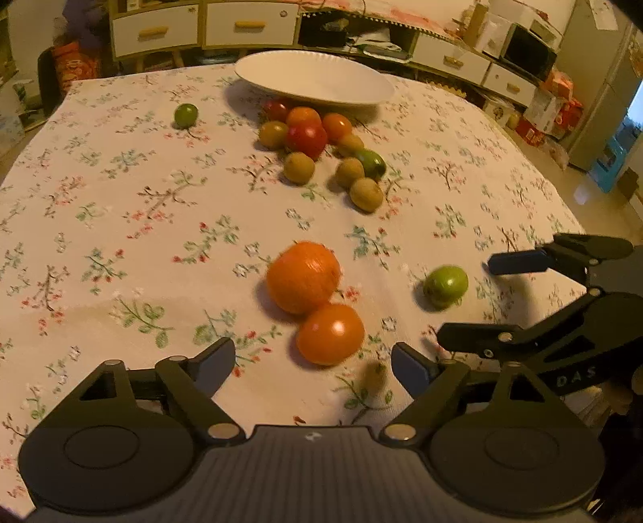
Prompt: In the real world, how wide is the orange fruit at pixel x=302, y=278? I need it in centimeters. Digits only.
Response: 4.3

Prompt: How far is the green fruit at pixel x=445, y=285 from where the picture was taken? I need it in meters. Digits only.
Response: 0.182

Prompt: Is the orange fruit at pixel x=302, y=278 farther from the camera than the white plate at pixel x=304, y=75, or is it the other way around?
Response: white plate

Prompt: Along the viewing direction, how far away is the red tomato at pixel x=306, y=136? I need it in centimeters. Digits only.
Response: 24.5

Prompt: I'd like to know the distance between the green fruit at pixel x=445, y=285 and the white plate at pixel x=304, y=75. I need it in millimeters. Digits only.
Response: 369

